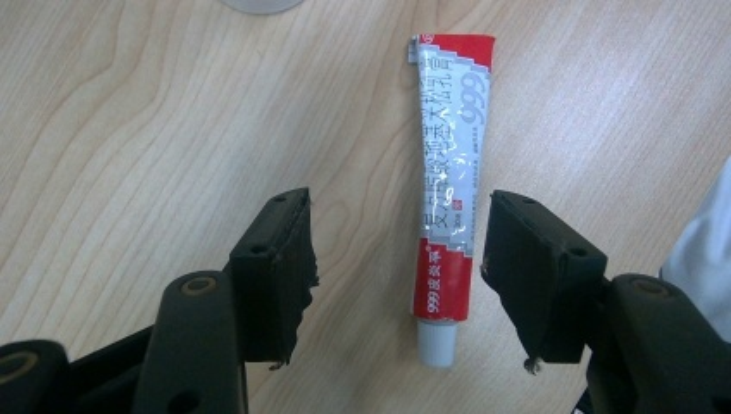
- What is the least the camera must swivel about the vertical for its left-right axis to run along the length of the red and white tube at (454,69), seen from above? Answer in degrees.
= 90
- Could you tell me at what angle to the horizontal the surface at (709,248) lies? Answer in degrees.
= 12
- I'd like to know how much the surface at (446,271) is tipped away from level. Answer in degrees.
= 11
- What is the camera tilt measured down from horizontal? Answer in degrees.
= 86
